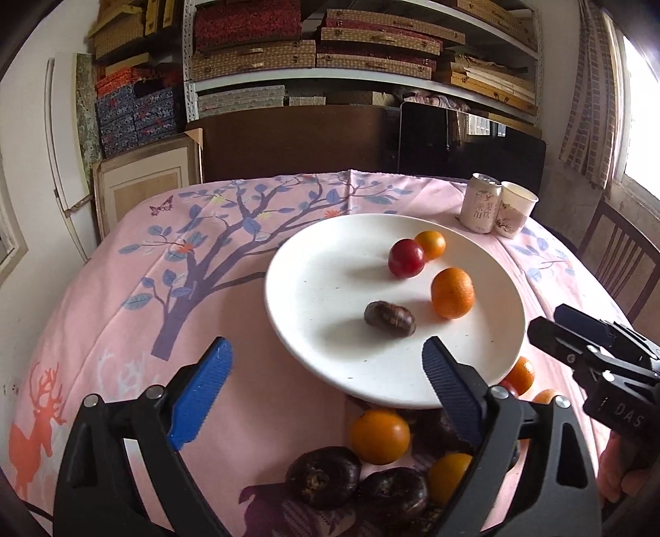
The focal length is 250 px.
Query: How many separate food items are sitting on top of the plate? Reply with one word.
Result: Four
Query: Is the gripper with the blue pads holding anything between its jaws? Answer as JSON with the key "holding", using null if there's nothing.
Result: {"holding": null}
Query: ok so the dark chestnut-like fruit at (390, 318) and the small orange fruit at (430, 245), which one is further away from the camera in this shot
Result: the small orange fruit
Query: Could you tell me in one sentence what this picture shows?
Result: An open gripper reaches over a table with a pink printed cloth, where fruit lies on and around a white plate, with shelves of boxes in the background.
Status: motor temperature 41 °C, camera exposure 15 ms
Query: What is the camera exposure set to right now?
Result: 15 ms
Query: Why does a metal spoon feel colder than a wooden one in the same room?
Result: Metal conducts heat away from your hand faster than wood does.
